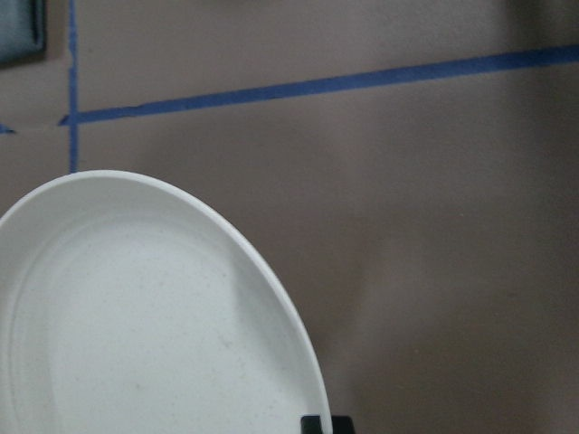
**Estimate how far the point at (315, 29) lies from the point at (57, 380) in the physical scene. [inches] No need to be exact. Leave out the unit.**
11

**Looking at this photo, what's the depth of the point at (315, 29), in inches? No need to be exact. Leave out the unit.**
12

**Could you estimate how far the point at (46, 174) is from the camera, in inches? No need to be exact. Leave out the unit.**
15

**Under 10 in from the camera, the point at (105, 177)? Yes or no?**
Yes

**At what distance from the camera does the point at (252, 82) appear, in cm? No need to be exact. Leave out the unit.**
31

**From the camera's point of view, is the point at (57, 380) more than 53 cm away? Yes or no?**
No

